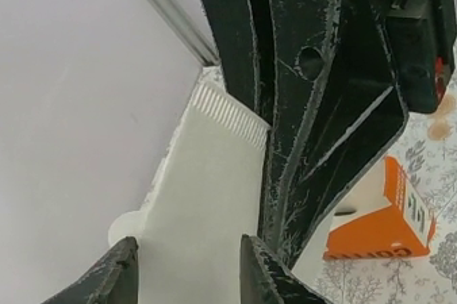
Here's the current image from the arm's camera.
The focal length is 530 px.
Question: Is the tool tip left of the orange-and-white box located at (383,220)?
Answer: Yep.

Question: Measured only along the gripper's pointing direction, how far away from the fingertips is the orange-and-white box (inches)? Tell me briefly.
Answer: The orange-and-white box: 9.2 inches.

